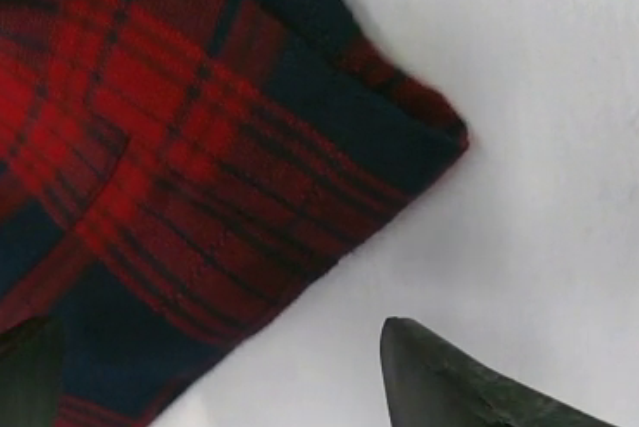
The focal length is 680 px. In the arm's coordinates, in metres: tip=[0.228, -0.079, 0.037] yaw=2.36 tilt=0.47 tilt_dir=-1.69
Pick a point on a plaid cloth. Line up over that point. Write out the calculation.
Plaid cloth: pixel (18, 75)
Going straight down, the gripper lands at: (240, 291)
Error right in the image ≈ -0.050 m
Error up in the image ≈ 0.049 m
Image right, in the arm's axes = (cos(yaw), sin(yaw)) = (cos(2.36), sin(2.36)) = (-0.710, 0.704)
Image up, in the arm's axes = (-sin(yaw), cos(yaw)) = (-0.704, -0.710)
Move = error right × image right + error up × image up = -0.050 × (-0.710, 0.704) + 0.049 × (-0.704, -0.710) = (0.001, -0.070) m
Target = tip + move = (0.228, -0.079) + (0.001, -0.070) = (0.229, -0.149) m
Distance to move = √(0.001² + (-0.070)²) = 0.070 m
Lined up to begin with (within 0.02 m)? 0.070 ≥ 0.02, so no
